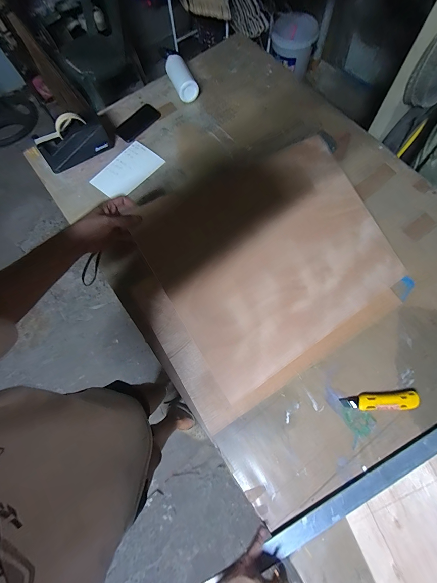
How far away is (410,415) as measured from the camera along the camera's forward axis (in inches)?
22.54

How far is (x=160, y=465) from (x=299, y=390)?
0.992 metres

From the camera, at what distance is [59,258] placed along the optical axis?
1.503ft

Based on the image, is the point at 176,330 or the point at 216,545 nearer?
the point at 176,330

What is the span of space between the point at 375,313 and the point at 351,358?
128 millimetres

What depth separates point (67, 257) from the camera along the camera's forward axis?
0.466 metres

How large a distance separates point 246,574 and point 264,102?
1214mm

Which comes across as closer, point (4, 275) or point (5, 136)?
point (4, 275)

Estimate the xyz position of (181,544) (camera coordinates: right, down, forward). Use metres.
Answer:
(-0.168, 1.145, 1.176)

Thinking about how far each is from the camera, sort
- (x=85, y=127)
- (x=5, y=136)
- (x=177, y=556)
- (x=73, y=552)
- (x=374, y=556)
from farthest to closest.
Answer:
(x=5, y=136), (x=177, y=556), (x=85, y=127), (x=374, y=556), (x=73, y=552)

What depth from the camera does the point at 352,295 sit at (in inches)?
23.75

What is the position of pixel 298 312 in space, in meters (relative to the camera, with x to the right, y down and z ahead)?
(0.176, 0.045, 0.572)

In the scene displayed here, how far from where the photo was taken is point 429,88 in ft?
3.273

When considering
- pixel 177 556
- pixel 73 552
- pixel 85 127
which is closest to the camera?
pixel 73 552

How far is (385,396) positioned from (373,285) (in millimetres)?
250

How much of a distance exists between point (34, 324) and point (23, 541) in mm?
1482

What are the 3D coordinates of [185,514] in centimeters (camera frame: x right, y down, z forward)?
(-15.5, 103.7, 120.7)

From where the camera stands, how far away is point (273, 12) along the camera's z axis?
165.0 cm

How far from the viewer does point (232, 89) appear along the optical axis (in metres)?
0.904

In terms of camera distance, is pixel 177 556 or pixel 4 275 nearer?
pixel 4 275

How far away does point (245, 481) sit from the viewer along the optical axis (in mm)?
553

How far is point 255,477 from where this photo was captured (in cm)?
55.5

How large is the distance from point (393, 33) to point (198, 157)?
1863 millimetres
